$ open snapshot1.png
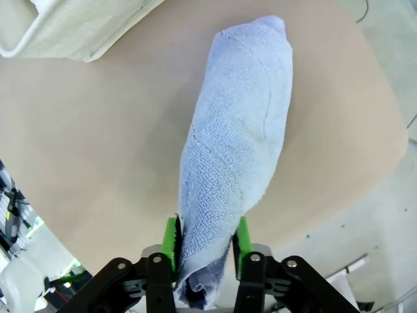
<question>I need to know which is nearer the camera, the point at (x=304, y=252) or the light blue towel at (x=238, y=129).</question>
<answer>the light blue towel at (x=238, y=129)</answer>
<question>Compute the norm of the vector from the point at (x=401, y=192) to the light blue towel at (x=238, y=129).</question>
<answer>166.9 cm</answer>
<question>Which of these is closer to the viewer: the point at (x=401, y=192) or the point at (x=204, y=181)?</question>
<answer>the point at (x=204, y=181)</answer>
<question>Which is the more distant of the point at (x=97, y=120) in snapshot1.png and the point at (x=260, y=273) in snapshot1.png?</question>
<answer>the point at (x=97, y=120) in snapshot1.png</answer>
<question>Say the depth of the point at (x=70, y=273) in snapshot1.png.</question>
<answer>52.8 cm</answer>
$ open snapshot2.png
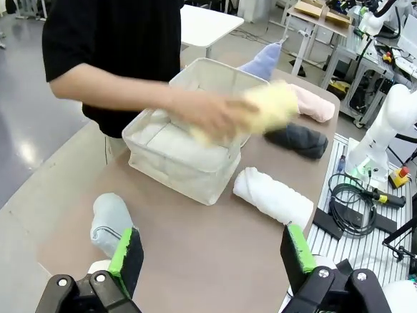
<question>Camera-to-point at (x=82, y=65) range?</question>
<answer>49.4 cm</answer>
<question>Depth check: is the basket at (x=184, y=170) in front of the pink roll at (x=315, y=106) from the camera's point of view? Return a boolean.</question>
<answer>true</answer>
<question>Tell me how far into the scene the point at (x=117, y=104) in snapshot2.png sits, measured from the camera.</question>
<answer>51.3 cm</answer>
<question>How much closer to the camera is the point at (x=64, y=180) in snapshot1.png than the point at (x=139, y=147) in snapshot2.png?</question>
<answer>30.3 cm</answer>
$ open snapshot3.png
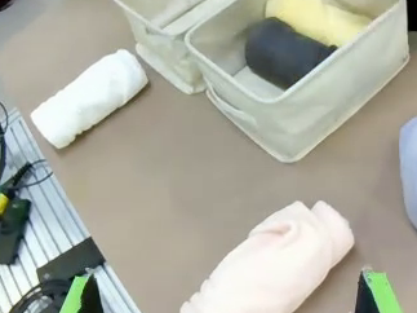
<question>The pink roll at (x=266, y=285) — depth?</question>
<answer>50.1 cm</answer>
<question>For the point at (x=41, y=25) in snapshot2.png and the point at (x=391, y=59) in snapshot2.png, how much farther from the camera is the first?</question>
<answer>145.7 cm</answer>
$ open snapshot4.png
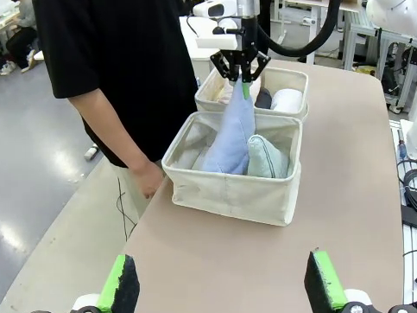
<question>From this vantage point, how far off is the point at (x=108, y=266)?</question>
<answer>156.7 cm</answer>
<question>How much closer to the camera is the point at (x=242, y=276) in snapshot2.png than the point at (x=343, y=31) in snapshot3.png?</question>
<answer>10.6 cm</answer>
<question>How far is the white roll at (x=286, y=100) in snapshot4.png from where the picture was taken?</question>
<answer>84.8 cm</answer>
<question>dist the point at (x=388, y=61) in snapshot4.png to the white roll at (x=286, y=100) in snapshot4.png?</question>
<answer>231.7 cm</answer>
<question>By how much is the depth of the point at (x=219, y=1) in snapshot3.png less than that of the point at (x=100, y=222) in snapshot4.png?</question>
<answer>88.0 cm</answer>
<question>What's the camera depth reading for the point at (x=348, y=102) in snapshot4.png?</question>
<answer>98.4 cm</answer>
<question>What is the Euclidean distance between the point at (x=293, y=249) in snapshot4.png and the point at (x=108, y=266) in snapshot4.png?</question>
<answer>126.6 cm</answer>
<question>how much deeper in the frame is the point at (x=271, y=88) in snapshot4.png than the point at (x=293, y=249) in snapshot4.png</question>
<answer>33.6 cm</answer>
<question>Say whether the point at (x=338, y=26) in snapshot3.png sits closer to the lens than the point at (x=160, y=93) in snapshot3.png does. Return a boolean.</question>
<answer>true</answer>
